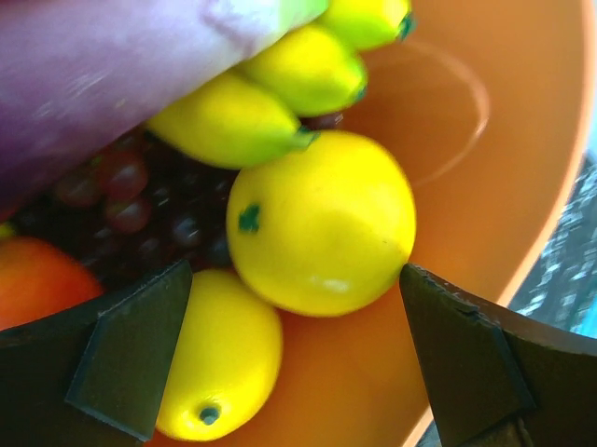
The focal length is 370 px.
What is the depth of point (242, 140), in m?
0.125
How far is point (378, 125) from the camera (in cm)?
21.3
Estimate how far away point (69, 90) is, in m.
0.091
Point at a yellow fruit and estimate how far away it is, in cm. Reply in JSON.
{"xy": [320, 219], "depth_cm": 12.5}
